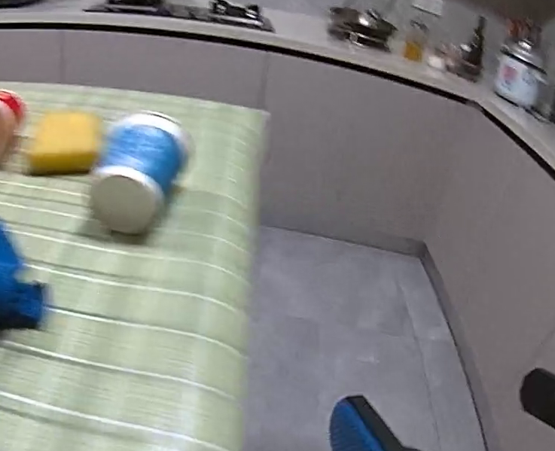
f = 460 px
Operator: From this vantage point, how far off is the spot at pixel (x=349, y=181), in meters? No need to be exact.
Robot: I'd estimate 1.9 m.
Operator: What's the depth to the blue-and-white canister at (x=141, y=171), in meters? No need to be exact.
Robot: The depth is 0.3 m.
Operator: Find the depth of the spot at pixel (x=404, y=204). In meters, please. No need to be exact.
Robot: 2.0 m from the camera.
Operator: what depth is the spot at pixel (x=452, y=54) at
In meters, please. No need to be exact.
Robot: Estimated at 1.9 m.
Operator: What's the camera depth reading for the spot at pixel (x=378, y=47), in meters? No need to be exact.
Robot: Looks like 1.9 m.
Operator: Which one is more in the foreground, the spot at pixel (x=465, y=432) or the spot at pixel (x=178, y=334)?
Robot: The spot at pixel (x=178, y=334) is the nearer one.
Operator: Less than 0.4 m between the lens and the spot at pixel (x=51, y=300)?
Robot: yes
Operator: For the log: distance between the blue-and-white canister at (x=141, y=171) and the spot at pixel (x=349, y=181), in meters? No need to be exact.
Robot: approx 1.6 m
